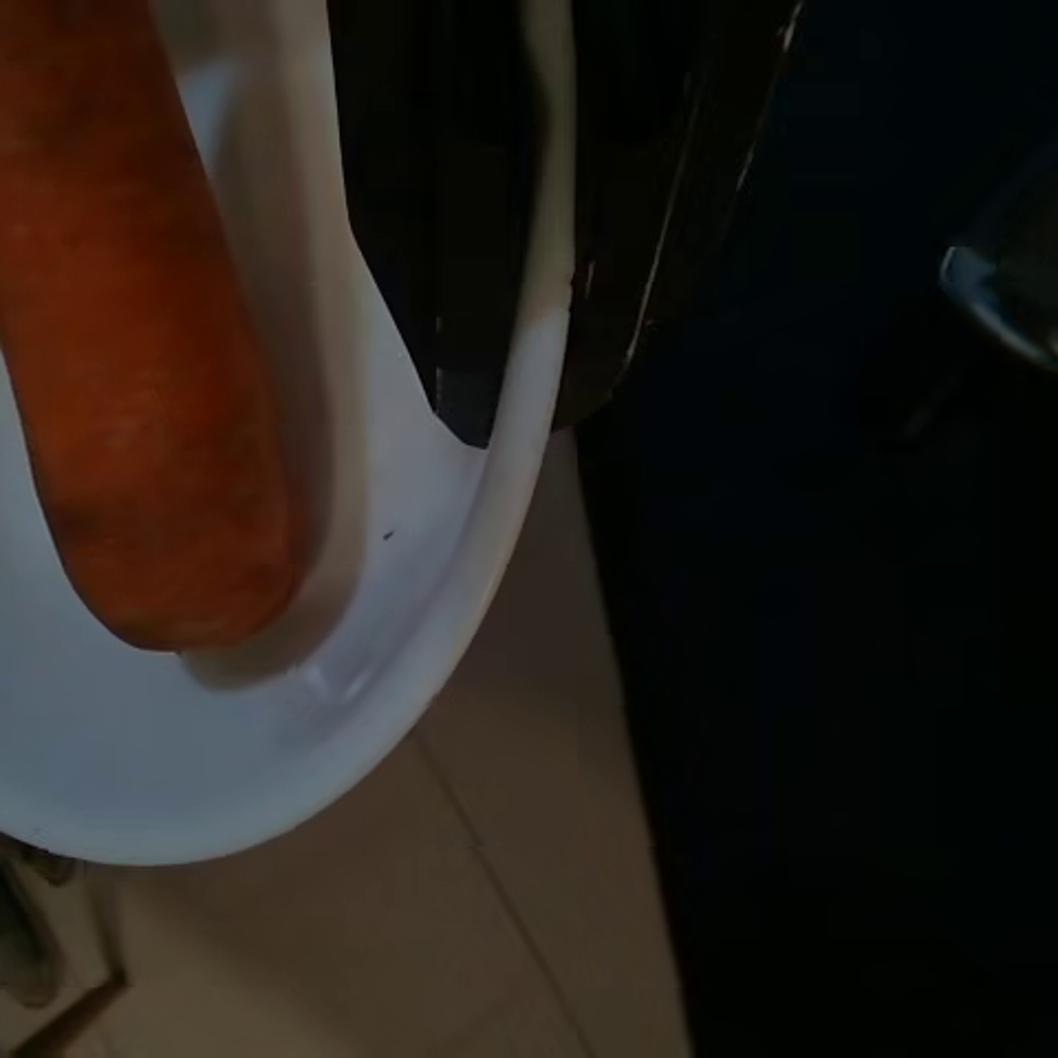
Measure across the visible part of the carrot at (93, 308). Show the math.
Real size ≈ 3.0 cm
Endpoints: (0, 340), (230, 262)
Apparent size = √((230 - 0)² + (340 - 262)²) = 243 px
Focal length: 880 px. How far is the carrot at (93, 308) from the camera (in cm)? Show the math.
Depth = focal length × real size / apparent size = 880 × 3.0 / 243 = 10.9 cm
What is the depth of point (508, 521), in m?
0.074
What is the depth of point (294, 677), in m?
0.124
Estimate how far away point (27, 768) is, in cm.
12.2
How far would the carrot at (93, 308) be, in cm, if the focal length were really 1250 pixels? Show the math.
Depth = focal length × real size / apparent size = 1250 × 3.0 / 243 = 15.4 cm
